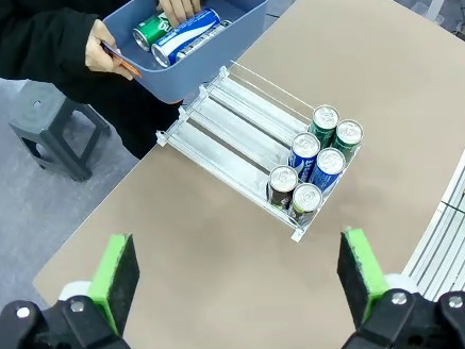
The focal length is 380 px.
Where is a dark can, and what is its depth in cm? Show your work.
Pixel: (283, 180)
Edges: (268, 182), (292, 190)
Span in the image = √((292 − 268)² + (190 − 182)²) = 25 px
True span ≈ 4.5 cm
Distance = focal length × true span ÷ span in the image = 380 × 4.5 ÷ 25 = 68.4 cm
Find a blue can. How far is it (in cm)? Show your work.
Pixel: (165, 50)
Edges: (157, 59), (214, 11)
Span in the image = √((214 − 157)² + (59 − 11)²) = 75 px
True span ≈ 14.8 cm
Distance = focal length × true span ÷ span in the image = 380 × 14.8 ÷ 75 = 75.0 cm
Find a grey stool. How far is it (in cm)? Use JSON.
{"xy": [42, 112], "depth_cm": 146.2}
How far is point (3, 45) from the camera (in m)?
0.61
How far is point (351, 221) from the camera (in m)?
0.75
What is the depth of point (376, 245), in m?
0.72
